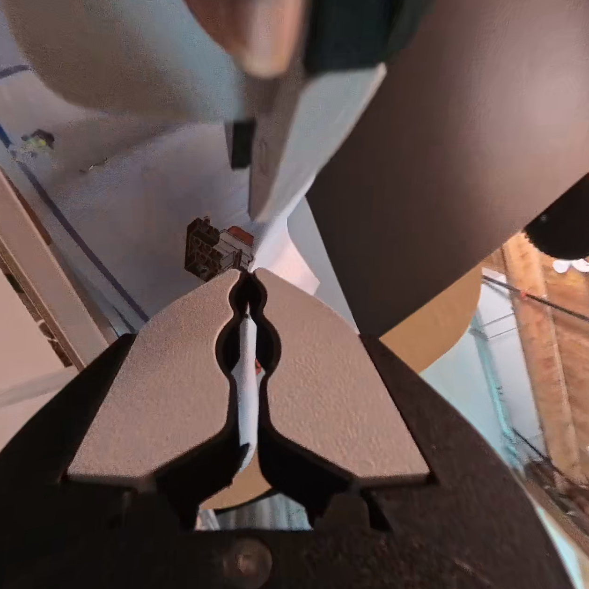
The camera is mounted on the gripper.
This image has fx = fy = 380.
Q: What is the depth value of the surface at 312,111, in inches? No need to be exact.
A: 3 in.
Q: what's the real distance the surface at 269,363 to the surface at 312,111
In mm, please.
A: 62 mm.
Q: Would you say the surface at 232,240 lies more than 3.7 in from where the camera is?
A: Yes.
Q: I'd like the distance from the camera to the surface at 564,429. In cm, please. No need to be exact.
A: 504 cm.
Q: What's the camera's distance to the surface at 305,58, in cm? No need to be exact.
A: 6 cm.
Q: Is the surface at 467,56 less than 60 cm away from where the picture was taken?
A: Yes.
